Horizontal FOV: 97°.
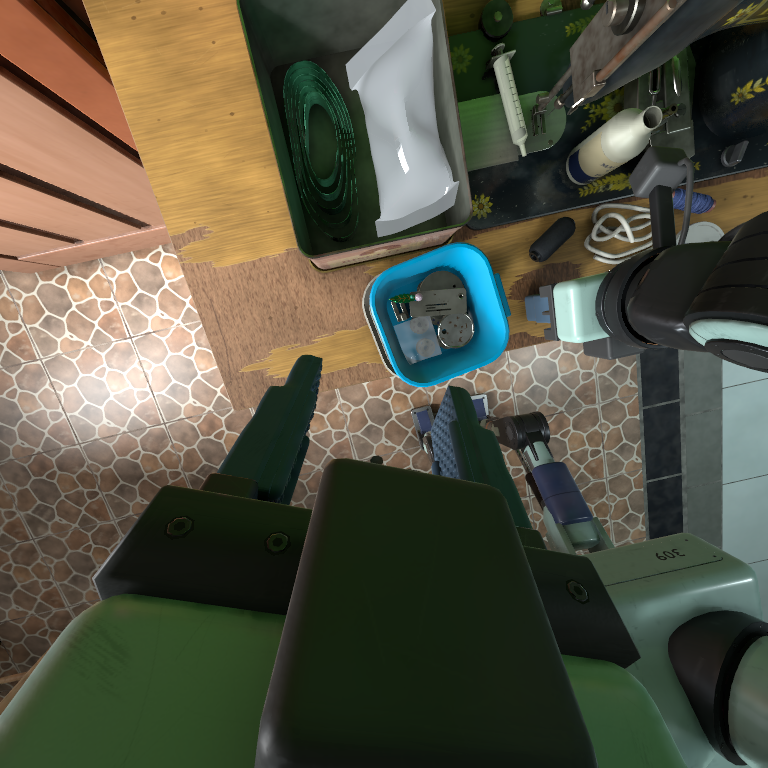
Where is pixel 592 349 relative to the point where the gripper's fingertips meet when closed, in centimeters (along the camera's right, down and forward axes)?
(18.6, -3.6, 13.8)

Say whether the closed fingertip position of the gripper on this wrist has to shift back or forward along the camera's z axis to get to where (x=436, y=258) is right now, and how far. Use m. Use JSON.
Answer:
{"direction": "forward", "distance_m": 0.166}

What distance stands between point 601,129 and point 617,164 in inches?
1.34

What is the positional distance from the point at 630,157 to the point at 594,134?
4.2 cm

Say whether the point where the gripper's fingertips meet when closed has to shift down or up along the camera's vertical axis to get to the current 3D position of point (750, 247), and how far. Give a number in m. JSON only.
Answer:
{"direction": "up", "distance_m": 0.070}

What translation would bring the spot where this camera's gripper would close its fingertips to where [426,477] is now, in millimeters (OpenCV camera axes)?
(9, 10, -103)

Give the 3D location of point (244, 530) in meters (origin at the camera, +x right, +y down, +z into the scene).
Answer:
(-0.026, 0.028, 0.063)

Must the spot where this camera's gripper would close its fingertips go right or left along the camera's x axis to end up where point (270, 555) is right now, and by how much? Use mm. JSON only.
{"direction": "left", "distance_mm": 19}

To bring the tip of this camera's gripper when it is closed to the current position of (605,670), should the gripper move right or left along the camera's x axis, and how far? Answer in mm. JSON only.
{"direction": "right", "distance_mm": 40}

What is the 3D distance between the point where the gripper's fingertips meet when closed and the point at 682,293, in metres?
0.194

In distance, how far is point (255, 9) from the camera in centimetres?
26.7

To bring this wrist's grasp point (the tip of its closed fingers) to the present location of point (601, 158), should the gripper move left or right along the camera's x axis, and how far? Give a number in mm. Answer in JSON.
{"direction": "right", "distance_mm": 203}

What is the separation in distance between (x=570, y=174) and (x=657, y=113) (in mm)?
85

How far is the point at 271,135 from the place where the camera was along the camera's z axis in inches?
10.58

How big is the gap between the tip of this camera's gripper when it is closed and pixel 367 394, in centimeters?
102.9

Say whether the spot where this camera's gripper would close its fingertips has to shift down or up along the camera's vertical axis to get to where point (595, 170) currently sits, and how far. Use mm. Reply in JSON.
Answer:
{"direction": "up", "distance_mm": 213}

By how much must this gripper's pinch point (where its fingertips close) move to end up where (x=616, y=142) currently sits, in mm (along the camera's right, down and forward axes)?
(204, -215, 134)

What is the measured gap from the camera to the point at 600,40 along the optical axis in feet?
0.812

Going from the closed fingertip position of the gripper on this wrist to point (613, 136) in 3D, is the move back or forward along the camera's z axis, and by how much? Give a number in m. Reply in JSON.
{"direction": "forward", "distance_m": 0.133}

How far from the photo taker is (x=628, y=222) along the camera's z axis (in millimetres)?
369
